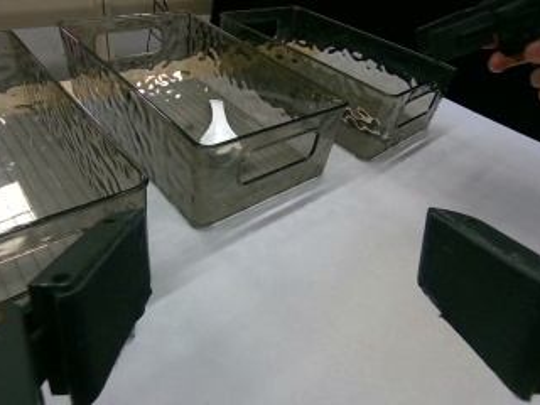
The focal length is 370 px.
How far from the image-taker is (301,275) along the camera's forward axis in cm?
26.5

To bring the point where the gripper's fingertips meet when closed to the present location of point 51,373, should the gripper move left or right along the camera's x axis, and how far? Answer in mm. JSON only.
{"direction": "left", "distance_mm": 44}

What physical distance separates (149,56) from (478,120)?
451 millimetres

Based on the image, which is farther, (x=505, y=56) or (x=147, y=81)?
(x=147, y=81)

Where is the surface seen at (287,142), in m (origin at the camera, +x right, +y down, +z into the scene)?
(0.018, -0.063, 0.389)

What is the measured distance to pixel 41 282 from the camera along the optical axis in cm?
6.0

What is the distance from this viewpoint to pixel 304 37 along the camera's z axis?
22.24 inches

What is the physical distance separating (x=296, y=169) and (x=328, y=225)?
2.17 inches

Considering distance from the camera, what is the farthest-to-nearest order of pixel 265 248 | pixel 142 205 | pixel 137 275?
pixel 265 248, pixel 142 205, pixel 137 275

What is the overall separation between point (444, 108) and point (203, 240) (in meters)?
0.428

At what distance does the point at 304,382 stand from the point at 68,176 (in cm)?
24.1

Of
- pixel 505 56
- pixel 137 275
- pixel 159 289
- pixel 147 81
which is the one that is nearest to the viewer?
pixel 137 275

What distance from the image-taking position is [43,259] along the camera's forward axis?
0.234 meters

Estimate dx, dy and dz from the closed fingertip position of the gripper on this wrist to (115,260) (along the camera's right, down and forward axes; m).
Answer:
(-0.037, 0.004, -0.040)

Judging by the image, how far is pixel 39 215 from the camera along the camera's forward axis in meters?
0.261

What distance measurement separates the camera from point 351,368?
21.9 cm

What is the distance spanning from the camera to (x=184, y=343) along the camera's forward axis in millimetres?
212

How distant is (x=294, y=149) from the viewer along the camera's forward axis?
0.384 metres

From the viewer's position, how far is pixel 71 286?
60mm

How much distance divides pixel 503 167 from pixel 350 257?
0.270m

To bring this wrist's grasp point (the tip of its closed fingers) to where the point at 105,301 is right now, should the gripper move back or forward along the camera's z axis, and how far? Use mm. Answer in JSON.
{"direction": "back", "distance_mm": 44}

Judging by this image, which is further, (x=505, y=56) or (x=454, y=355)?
(x=505, y=56)

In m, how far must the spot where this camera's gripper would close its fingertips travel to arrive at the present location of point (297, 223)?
0.192

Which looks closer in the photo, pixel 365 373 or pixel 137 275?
pixel 137 275

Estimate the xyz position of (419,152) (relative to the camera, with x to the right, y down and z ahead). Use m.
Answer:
(0.172, -0.058, 0.429)

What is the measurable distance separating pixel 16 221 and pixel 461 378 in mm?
314

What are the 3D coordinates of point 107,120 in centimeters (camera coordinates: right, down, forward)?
(-15.5, -7.8, 34.2)
